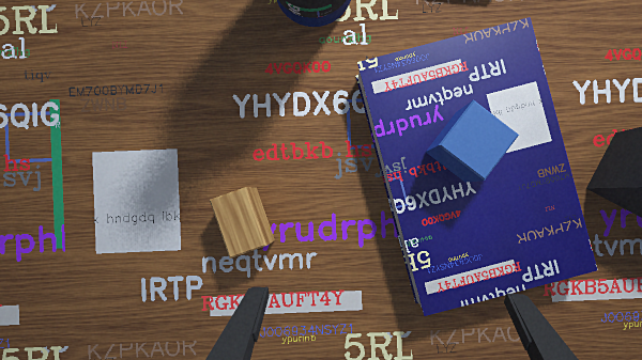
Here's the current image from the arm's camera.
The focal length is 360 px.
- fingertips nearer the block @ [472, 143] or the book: the block
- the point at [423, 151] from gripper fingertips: 14.2 cm
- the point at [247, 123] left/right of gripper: left
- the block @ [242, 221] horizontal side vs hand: left
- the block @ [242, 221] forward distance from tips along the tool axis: 10.3 cm
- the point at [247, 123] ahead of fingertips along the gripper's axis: 17.1 cm
